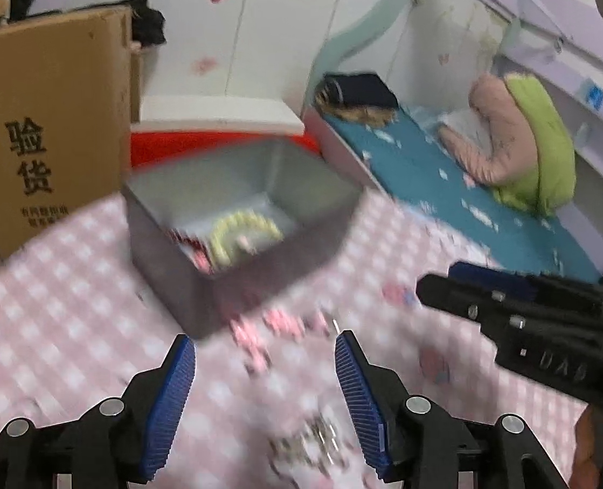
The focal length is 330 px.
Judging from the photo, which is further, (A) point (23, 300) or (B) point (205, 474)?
(A) point (23, 300)

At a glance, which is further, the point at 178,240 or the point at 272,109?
the point at 272,109

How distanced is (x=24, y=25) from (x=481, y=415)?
3.212 ft

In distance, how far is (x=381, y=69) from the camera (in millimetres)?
1510

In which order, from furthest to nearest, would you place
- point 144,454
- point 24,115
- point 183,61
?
1. point 183,61
2. point 24,115
3. point 144,454

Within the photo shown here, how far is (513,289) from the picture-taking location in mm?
163

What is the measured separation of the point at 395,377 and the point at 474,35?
2.109 meters

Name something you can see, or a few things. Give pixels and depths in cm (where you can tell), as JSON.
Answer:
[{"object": "open silver tin", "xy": [300, 233], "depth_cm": 19.4}, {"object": "yellow bead bracelet", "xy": [248, 223]}, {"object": "pink charm bracelet", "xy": [287, 324]}, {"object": "blue sheet", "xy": [456, 196], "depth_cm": 113.6}]

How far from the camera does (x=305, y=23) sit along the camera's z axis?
1.247 m

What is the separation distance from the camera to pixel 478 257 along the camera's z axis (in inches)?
13.59

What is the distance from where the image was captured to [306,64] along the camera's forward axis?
139.7cm

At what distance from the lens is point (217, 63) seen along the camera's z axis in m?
1.262

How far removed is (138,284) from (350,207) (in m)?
0.155

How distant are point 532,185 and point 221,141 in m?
1.305

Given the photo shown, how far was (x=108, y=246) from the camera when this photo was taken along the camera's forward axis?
0.224 metres

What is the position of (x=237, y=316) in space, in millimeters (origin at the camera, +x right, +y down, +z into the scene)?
(-39, 45, 201)

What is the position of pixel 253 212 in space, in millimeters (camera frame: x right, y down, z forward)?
(-43, -29, 294)

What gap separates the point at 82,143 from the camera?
2.098 ft
